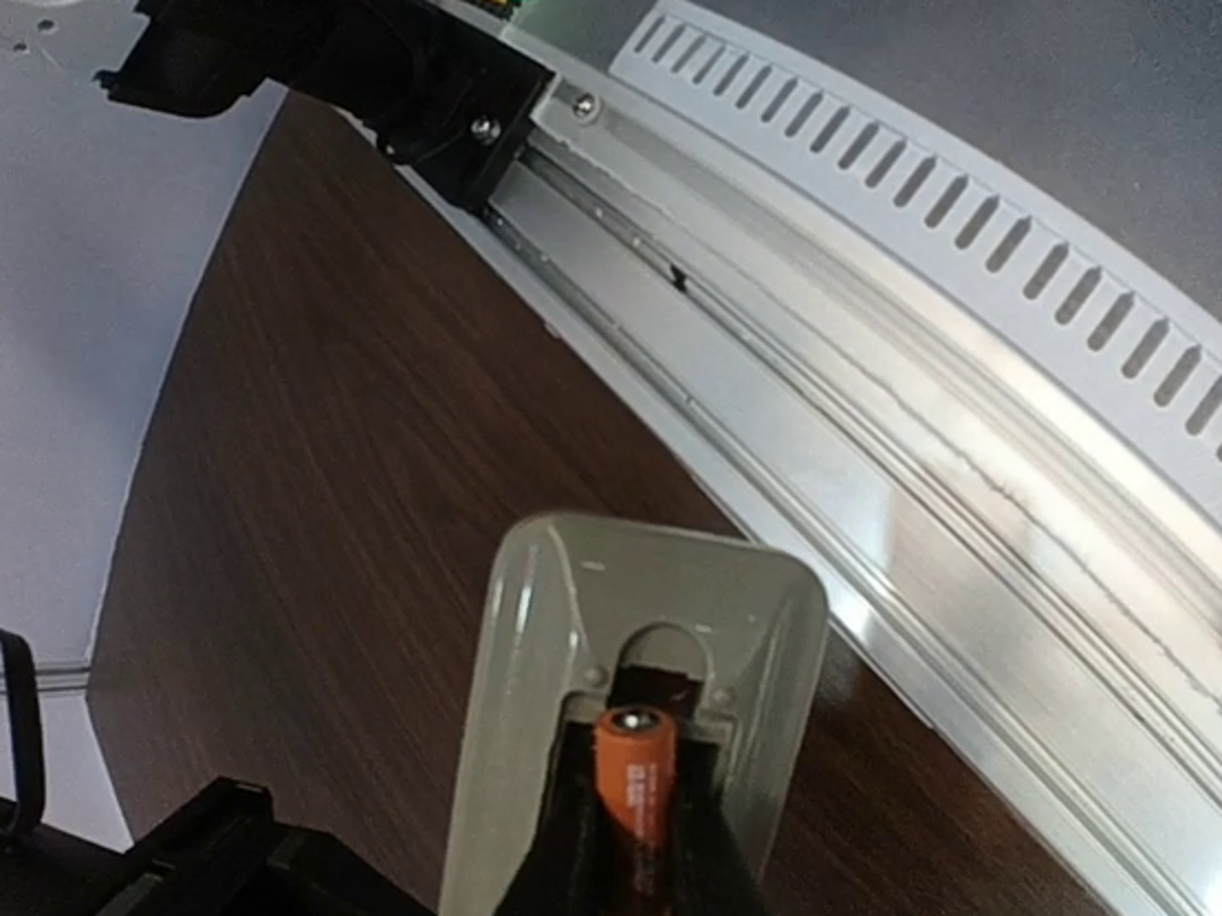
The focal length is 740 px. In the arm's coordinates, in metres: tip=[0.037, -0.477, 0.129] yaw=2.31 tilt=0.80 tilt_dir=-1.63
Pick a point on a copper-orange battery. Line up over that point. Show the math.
Copper-orange battery: pixel (637, 749)
Spot straight below the gripper: (888, 668)
Gap right in the picture ≈ 0.008 m, after correcting for the viewing angle (in raw pixels, the point is left of the landing spot)
Gap up in the picture ≈ 0.015 m, after correcting for the viewing angle (in raw pixels, the point is below the landing spot)
Picture right, in the arm's axes = (cos(yaw), sin(yaw)) = (cos(2.31), sin(2.31)) = (-0.674, 0.739)
Picture up, in the arm's axes = (-sin(yaw), cos(yaw)) = (-0.739, -0.674)
Move = gap right × picture right + gap up × picture up = 0.008 × (-0.674, 0.739) + 0.015 × (-0.739, -0.674) = (-0.016, -0.004) m
New position = tip + move = (0.037, -0.477) + (-0.016, -0.004) = (0.021, -0.481) m
Length of the move = √((-0.016)² + (-0.004)²) = 0.016 m
Lined up before the move (within 0.02 m)? 0.016 < 0.02, so yes
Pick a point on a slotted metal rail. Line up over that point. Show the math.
Slotted metal rail: pixel (963, 434)
Spot straight below the gripper: (888, 668)
Gap right in the picture ≈ 0.021 m
Gap up in the picture ≈ 0.063 m
Picture right, in the arm's axes = (cos(yaw), sin(yaw)) = (cos(2.31), sin(2.31)) = (-0.674, 0.739)
Picture up, in the arm's axes = (-sin(yaw), cos(yaw)) = (-0.739, -0.674)
Move = gap right × picture right + gap up × picture up = 0.021 × (-0.674, 0.739) + 0.063 × (-0.739, -0.674) = (-0.061, -0.027) m
New position = tip + move = (0.037, -0.477) + (-0.061, -0.027) = (-0.024, -0.504) m
Length of the move = √((-0.061)² + (-0.027)²) = 0.067 m
Lined up before the move (within 0.02 m)? 0.067 ≥ 0.02, so no
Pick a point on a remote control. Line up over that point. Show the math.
Remote control: pixel (544, 655)
Spot straight below the gripper: (888, 668)
Gap right in the picture ≈ -0.008 m
Gap up in the picture ≈ 0.024 m
Picture right, in the arm's axes = (cos(yaw), sin(yaw)) = (cos(2.31), sin(2.31)) = (-0.674, 0.739)
Picture up, in the arm's axes = (-sin(yaw), cos(yaw)) = (-0.739, -0.674)
Move = gap right × picture right + gap up × picture up = -0.008 × (-0.674, 0.739) + 0.024 × (-0.739, -0.674) = (-0.012, -0.022) m
New position = tip + move = (0.037, -0.477) + (-0.012, -0.022) = (0.025, -0.499) m
Length of the move = √((-0.012)² + (-0.022)²) = 0.025 m
Lined up before the move (within 0.02 m)? 0.025 ≥ 0.02, so no
